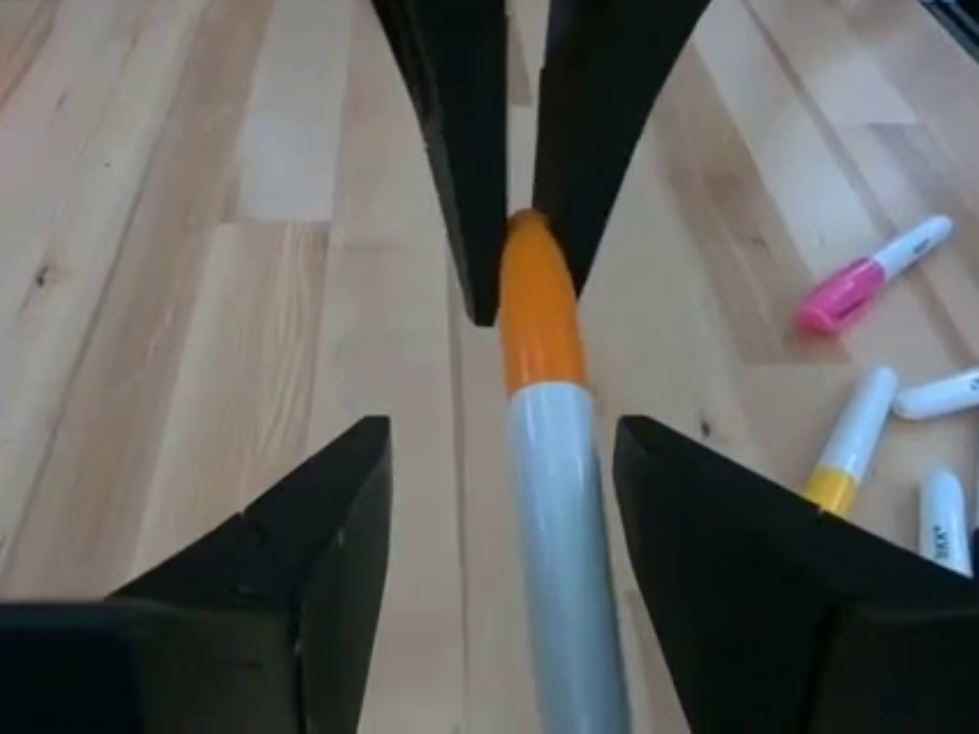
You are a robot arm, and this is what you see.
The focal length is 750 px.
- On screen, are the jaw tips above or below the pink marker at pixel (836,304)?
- The jaw tips appear below the pink marker at pixel (836,304) in the image.
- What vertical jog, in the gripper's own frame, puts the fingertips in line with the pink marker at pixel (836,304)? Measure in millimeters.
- It's 25 mm down in the gripper's frame.
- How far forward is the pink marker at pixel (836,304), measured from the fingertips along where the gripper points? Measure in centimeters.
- Around 14.5 cm forward.
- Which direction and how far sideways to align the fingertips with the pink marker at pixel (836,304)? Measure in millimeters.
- Should be 123 mm right.
